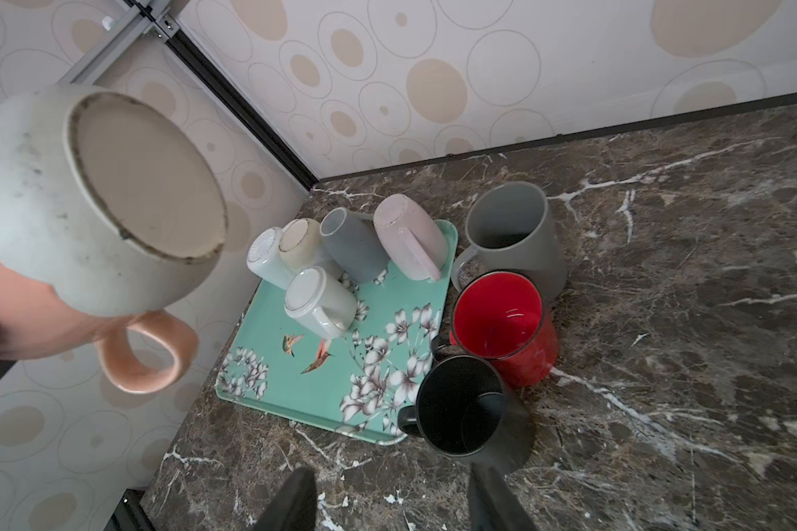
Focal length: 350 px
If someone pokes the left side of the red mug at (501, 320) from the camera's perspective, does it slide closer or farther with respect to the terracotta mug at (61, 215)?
farther

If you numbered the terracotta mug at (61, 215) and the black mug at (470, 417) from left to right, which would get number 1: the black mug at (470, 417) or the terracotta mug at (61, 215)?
the terracotta mug

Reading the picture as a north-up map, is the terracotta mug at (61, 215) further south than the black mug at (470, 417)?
no

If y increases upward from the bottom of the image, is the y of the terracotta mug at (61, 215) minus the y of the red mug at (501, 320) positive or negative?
positive

